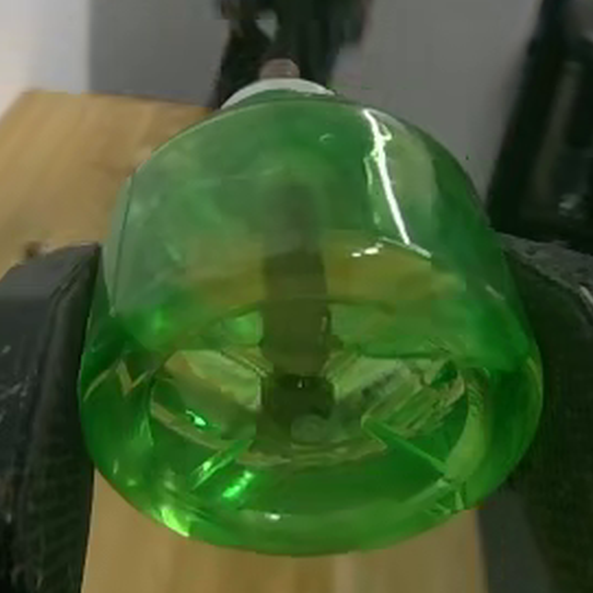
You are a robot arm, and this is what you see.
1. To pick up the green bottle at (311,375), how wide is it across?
4.1 centimetres
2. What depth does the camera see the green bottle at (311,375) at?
7.9 centimetres
